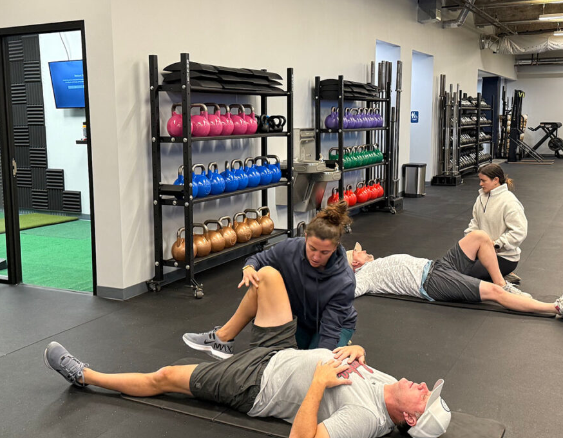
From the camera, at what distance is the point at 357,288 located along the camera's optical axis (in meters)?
4.80

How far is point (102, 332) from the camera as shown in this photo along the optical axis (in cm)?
403

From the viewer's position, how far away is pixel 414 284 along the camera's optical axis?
4.66 metres

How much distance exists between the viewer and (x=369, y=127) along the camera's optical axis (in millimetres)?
8607

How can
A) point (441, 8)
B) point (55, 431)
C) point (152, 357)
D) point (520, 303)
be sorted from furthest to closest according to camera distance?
point (441, 8)
point (520, 303)
point (152, 357)
point (55, 431)

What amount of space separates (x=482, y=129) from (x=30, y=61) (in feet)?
40.8

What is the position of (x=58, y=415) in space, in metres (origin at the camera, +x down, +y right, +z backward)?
(0.93, -1.06, -2.91)

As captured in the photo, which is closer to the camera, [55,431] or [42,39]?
[55,431]

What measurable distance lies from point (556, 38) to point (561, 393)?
53.0 ft

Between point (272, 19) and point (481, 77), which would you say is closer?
point (272, 19)

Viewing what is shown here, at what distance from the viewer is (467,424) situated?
2.75 metres

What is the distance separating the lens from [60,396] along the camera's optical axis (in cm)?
311

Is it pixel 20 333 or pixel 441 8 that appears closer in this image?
pixel 20 333

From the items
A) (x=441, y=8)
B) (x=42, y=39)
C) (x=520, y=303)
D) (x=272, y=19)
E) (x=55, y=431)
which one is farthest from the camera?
(x=441, y=8)

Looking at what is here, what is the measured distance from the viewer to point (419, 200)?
10.4 metres

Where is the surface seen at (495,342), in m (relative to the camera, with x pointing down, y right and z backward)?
(0.78, 1.34, -3.83)

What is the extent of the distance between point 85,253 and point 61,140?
107 inches

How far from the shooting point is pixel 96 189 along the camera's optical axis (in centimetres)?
482

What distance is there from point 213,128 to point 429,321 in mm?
2376

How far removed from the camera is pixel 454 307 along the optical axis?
4.51 m

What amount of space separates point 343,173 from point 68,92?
12.4ft

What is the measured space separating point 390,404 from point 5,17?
14.3 feet

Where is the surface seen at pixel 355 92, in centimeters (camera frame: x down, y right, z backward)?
(-164, 95, -799)
